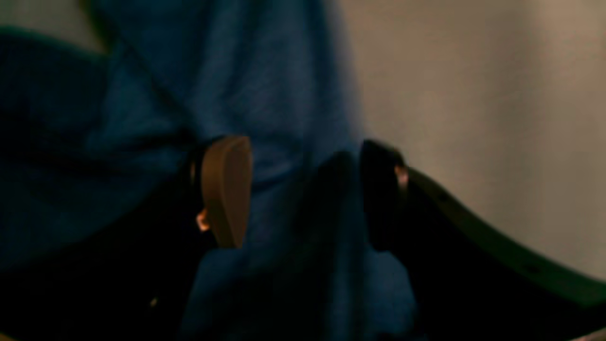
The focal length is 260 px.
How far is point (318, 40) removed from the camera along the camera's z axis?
14.2 cm

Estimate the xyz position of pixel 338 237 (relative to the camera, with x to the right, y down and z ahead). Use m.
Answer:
(0.016, 0.030, 0.118)

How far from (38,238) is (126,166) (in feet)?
0.196

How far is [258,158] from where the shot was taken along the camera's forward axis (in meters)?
0.122

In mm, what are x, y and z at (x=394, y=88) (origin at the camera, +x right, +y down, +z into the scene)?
(49, -45, 141)

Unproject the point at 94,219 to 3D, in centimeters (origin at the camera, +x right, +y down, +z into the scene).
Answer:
(-10.4, 2.4, 12.8)

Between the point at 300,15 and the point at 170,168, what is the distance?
10.7 centimetres

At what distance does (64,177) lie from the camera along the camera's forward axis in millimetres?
128

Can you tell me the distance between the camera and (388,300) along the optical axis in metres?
0.118

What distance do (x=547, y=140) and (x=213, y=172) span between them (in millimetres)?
172

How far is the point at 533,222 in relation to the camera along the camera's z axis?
0.137 meters

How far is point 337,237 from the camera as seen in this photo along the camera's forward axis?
0.118 meters

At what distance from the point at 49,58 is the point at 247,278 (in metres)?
0.148

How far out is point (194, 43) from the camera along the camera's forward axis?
0.441 ft

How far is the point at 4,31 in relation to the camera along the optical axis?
0.138 metres

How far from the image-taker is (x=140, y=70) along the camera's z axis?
0.421 ft

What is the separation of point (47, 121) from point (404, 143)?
181 mm

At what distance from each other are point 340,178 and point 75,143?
5.09 inches
